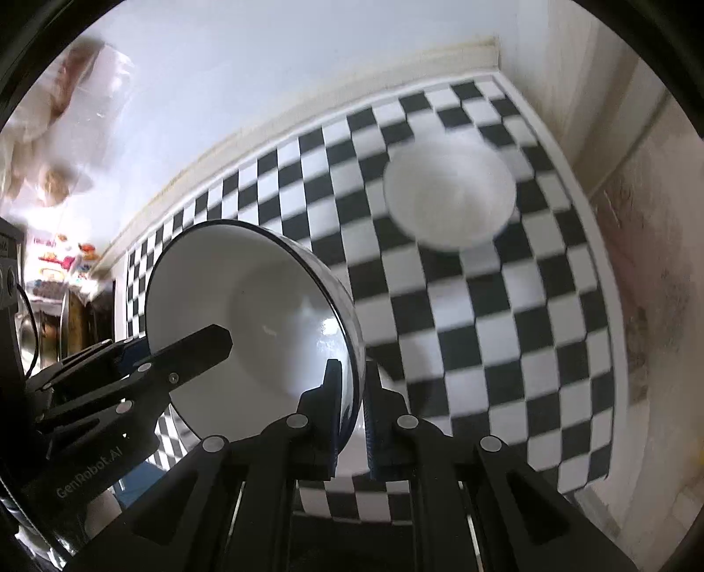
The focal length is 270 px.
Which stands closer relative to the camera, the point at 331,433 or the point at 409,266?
the point at 331,433

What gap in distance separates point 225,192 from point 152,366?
36.9 cm

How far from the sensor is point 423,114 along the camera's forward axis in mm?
293

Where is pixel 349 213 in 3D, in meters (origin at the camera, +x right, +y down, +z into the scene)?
(-0.014, -0.100, 0.309)

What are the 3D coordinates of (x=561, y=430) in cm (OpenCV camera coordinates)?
(21.8, 14.4, 21.1)

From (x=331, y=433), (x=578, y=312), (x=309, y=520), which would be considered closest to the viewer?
(x=331, y=433)

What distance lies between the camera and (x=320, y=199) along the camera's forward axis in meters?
0.32

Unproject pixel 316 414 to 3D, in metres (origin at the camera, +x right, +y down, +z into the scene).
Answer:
(-0.015, 0.038, 0.083)

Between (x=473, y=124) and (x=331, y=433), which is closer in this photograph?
(x=331, y=433)

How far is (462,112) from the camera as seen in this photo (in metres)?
0.28

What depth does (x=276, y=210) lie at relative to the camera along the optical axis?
344 millimetres

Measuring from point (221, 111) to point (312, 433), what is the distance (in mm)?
430

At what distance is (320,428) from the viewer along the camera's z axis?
0.08 metres

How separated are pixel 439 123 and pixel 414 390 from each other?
323mm

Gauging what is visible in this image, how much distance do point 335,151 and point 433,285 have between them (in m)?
0.22

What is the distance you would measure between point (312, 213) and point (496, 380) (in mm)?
287

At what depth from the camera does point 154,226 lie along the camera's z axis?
0.46 metres

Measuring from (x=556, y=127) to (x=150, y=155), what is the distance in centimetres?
64.7

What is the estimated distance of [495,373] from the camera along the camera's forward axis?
0.25 m

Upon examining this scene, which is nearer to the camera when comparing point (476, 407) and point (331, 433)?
point (331, 433)

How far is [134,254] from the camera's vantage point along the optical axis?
19.34 inches

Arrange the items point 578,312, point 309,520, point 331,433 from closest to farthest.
point 331,433 → point 578,312 → point 309,520

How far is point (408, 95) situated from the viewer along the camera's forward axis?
0.30 meters
